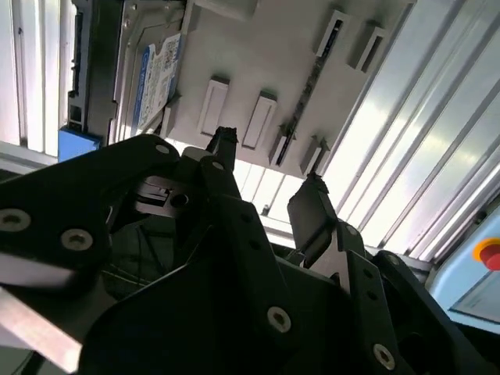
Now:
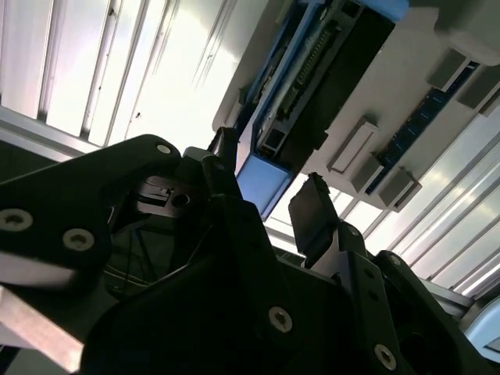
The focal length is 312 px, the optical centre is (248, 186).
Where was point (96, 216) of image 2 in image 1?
on the gripper
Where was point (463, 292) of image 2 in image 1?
[420, 257]
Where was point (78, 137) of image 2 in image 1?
[21, 147]
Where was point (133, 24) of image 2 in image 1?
[39, 41]
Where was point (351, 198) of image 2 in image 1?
[278, 173]
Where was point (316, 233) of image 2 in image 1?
on the gripper
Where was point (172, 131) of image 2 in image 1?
hidden
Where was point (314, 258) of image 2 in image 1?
on the gripper
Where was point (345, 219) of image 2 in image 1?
[278, 194]
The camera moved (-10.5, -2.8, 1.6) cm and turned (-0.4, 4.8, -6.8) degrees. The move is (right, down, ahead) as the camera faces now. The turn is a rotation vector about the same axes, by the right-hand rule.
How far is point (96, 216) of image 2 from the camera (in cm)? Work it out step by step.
Match in image 1: it moves with the camera, so can't triangulate
Depth by eye ≈ 6.8 cm
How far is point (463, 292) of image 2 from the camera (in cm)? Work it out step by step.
Match in image 1: (420, 257)
Lens distortion: small
Without the rotation = (420, 257) rotated by (0.4, -4.8, 6.8) degrees = (378, 269)
Parallax in x = 378 − 463 = -85 px
Pixels from centre = 378 − 248 = 130 px
Depth = (focal length × move right − pixels from centre × move ahead) ÷ parallax = (312 × (-10.5) − 130 × 1.6) ÷ (-85) = (-3276 − 208) ÷ (-85) = -3484 ÷ (-85) = 41.0 cm
